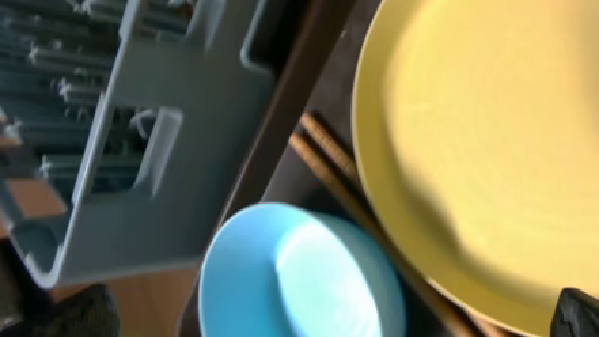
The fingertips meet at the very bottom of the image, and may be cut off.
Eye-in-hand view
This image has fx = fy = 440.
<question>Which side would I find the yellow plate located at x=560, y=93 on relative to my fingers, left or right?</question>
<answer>right</answer>
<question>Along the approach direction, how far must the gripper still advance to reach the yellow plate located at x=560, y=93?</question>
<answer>4.2 inches</answer>
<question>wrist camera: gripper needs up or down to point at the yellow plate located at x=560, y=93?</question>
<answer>up</answer>
